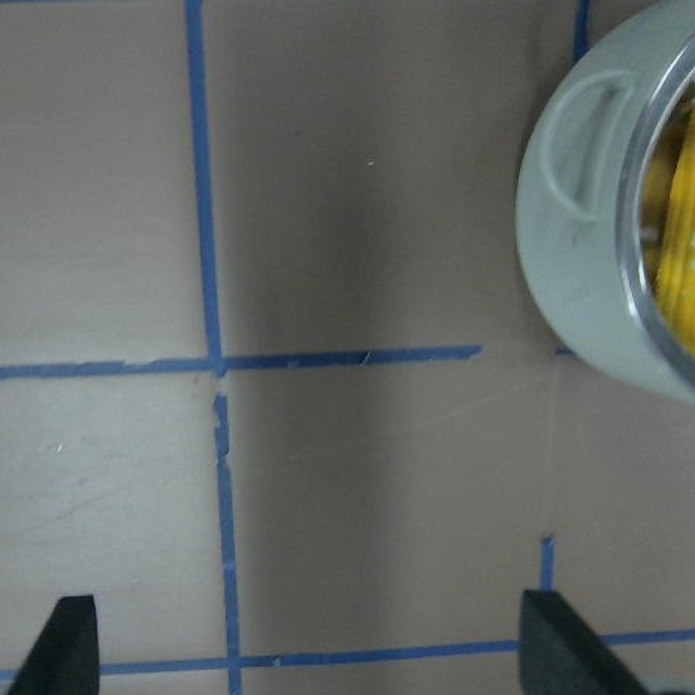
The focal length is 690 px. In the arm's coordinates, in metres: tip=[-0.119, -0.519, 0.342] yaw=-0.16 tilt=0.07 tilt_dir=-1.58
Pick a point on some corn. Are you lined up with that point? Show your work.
Corn: at (691, 253)
Spot straight below the gripper: (261, 357)
Error right in the image ≈ 0.254 m
Error up in the image ≈ 0.073 m
Image right, in the arm's axes = (cos(yaw), sin(yaw)) = (cos(-0.16), sin(-0.16)) = (0.987, -0.159)
Image up, in the arm's axes = (-sin(yaw), cos(yaw)) = (0.159, 0.987)
Move = error right * image right + error up * image up = 0.254 * (0.987, -0.159) + 0.073 * (0.159, 0.987) = (0.262, 0.032) m
Target = tip + move = (-0.119, -0.519) + (0.262, 0.032) = (0.143, -0.487) m
Length of the move = sqrt(0.262^2 + 0.032^2) = 0.264 m
Lined up (within 0.02 m)? 0.264 >= 0.02, so no
